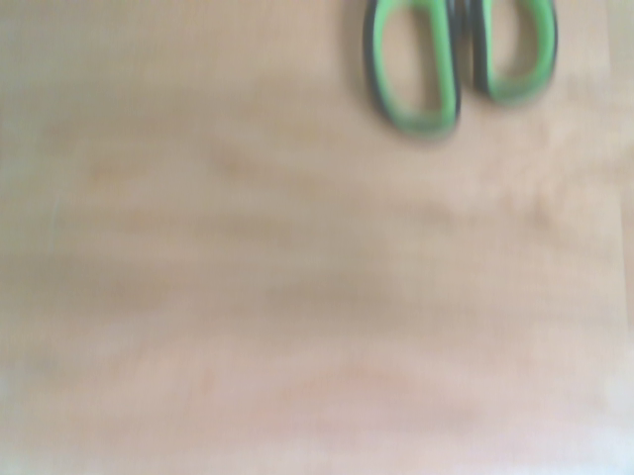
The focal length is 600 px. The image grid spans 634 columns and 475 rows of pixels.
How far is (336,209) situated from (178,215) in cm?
6.2

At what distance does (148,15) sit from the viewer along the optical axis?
0.798 ft

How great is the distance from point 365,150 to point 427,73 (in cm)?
3.9

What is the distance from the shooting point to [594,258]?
236 mm

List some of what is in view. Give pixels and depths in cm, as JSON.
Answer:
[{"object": "scissor", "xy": [443, 63], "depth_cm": 23.8}]

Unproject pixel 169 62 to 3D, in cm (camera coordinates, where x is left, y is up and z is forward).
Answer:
(5.9, 6.8, 24.2)

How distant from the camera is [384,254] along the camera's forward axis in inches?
9.28

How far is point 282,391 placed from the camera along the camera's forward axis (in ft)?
0.756

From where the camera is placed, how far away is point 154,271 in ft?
0.774

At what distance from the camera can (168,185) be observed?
0.782ft

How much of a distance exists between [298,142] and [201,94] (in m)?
0.043

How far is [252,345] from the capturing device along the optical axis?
233 mm

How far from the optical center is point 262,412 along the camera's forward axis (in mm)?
230

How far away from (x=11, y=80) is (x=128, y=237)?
3.12 inches

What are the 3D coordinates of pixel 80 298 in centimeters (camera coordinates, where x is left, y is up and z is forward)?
(9.2, -2.6, 23.5)
